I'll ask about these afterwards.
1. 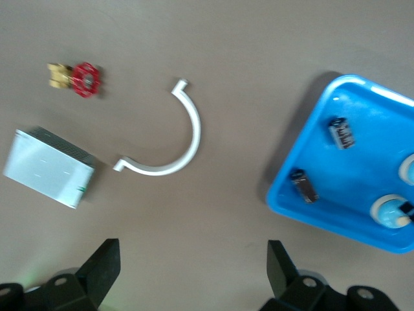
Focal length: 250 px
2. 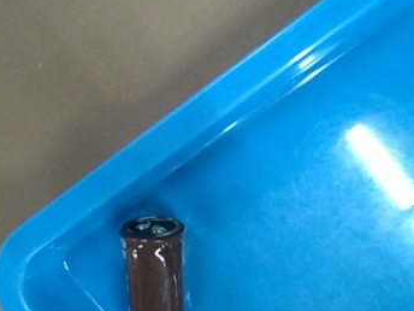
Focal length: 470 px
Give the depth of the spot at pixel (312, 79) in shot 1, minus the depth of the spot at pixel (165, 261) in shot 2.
20.4 centimetres
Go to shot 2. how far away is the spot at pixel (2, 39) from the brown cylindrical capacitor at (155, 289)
13.2 centimetres
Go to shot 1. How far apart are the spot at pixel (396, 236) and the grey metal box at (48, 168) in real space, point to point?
67.7 centimetres
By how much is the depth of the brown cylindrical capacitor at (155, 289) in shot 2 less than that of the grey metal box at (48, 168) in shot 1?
22.6 centimetres
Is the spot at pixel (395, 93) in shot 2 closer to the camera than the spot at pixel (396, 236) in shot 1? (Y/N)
Y
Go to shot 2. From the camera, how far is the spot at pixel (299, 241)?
22.6 centimetres
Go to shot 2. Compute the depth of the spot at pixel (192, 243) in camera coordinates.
22.8 centimetres
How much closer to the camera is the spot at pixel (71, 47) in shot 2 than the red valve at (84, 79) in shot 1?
15.8 centimetres
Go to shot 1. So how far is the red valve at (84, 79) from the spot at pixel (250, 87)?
25.7 centimetres
